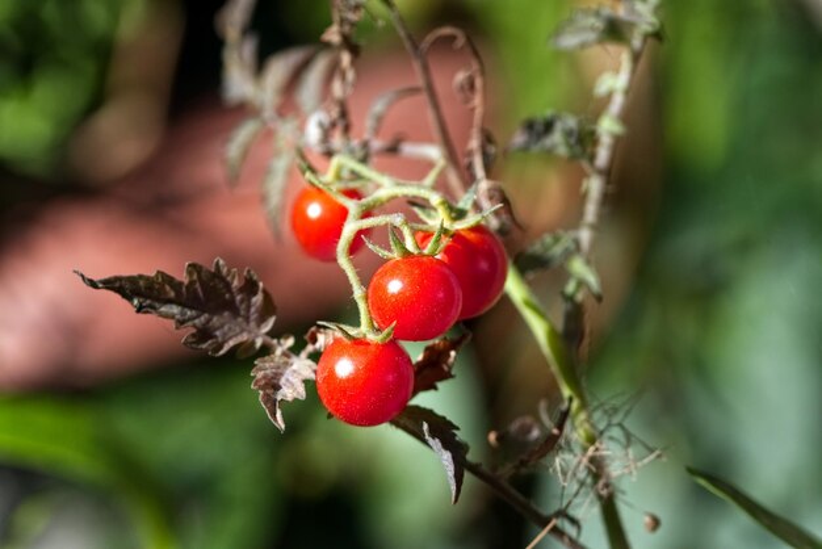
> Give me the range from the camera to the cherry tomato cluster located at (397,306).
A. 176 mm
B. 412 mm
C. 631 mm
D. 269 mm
B
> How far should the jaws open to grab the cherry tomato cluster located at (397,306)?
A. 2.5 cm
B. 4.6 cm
B
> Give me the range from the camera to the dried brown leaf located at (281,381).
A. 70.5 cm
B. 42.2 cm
B
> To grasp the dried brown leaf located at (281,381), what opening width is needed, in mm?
13 mm.
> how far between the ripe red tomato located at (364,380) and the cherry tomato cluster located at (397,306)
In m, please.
0.018 m.
